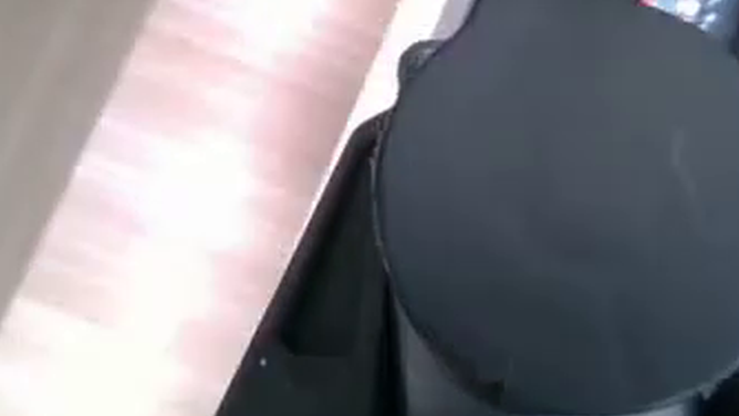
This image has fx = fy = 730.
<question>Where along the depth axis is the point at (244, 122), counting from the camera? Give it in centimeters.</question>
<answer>61.5cm</answer>
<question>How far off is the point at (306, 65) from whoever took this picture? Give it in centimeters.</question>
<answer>62.3cm</answer>
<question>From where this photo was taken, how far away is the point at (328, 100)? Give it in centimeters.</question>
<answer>61.8cm</answer>
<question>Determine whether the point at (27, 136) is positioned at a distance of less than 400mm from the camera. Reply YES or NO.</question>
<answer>NO</answer>
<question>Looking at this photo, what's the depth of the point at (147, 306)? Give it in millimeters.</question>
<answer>603mm</answer>
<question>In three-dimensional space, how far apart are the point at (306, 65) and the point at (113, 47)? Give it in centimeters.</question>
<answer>15.7cm</answer>
